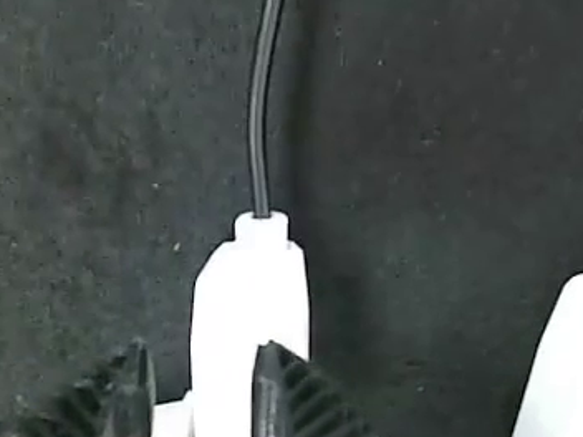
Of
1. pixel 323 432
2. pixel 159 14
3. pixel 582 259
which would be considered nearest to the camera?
pixel 323 432

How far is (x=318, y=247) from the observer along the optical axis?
0.155 m

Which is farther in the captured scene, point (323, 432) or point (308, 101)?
point (308, 101)

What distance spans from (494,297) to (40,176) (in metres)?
0.096

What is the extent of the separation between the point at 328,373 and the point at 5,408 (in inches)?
2.85

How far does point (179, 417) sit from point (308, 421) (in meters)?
0.047

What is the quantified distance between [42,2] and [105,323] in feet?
0.214

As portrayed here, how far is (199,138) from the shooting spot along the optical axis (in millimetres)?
147

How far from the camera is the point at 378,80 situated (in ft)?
0.480

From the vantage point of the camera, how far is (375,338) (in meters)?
0.162

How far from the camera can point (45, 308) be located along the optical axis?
0.155 m

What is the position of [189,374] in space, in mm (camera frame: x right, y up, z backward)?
(-22, -34, -161)

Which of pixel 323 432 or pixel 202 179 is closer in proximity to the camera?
pixel 323 432

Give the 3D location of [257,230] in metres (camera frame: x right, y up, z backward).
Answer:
(-0.006, -0.002, -0.136)

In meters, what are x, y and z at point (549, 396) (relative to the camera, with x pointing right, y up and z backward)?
(0.047, -0.033, -0.141)

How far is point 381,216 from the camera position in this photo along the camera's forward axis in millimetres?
154

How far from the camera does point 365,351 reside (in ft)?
0.534

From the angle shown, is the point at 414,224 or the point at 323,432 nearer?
the point at 323,432

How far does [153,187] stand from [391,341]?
60 mm

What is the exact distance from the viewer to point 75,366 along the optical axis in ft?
0.522

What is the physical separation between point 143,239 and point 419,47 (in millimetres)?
65

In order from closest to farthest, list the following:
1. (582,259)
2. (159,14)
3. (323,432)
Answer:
(323,432), (159,14), (582,259)

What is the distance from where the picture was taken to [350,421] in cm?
10.6
